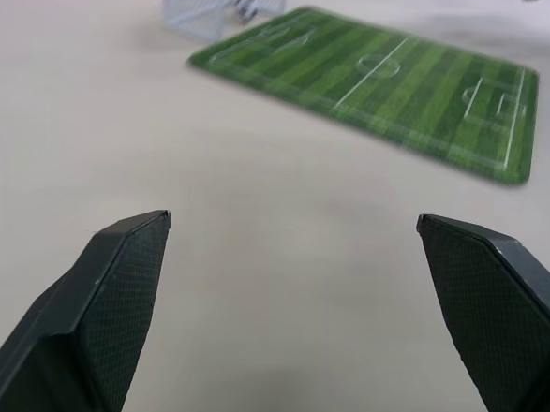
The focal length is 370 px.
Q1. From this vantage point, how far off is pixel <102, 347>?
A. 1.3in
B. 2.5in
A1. B

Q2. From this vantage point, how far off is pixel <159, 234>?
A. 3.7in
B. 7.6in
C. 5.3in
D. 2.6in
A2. A

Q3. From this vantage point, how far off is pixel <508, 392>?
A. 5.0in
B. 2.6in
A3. B

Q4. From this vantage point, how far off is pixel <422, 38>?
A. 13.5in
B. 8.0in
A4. A

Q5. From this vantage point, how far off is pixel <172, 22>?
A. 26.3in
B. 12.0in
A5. B

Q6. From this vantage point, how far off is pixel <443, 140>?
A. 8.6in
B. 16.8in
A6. A

